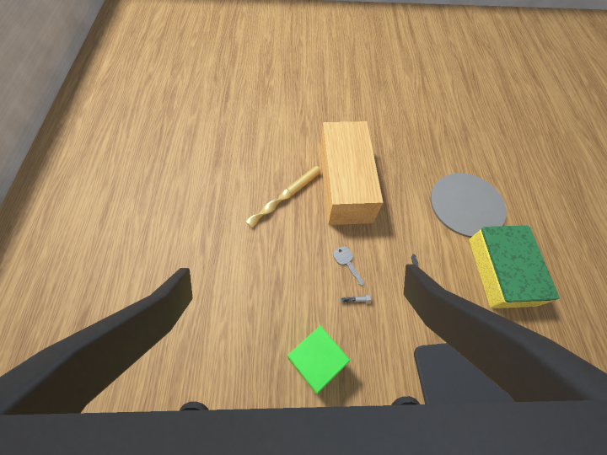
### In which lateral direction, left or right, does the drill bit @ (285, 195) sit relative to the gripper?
Left.

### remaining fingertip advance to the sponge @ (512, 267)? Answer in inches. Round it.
7 inches.

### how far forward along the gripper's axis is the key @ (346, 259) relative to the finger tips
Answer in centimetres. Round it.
22 centimetres.

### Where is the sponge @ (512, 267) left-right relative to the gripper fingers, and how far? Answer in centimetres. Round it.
23 centimetres right.

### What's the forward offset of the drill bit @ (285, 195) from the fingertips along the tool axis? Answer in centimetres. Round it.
27 centimetres.

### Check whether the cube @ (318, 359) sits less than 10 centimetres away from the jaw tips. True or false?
False.

